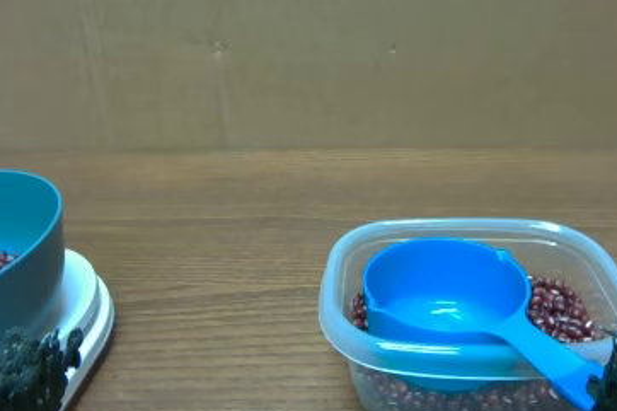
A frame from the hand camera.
<question>From the tips of the fingers, how far forward along the approach axis is the small blue scoop at (445, 285), in cm?</question>
<answer>20.1 centimeters</answer>
<question>Is it a move to the right to line the TCP up with the small blue scoop at (445, 285)? Yes or no?</question>
<answer>Yes</answer>
